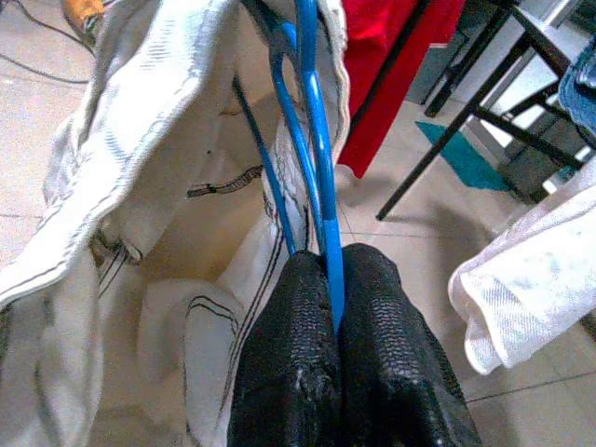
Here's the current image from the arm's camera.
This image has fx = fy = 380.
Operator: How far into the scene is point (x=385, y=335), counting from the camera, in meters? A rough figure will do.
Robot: It's 0.06 meters away.
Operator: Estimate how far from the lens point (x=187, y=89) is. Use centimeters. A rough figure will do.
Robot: Around 10 centimeters.
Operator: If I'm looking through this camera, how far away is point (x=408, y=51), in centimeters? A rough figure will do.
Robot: Its depth is about 82 centimeters.
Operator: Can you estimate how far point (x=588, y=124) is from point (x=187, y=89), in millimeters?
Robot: Around 467 millimeters, point to point.
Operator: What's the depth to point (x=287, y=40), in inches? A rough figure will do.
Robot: Somewhere near 4 inches.
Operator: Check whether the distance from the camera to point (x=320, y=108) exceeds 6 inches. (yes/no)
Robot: No.
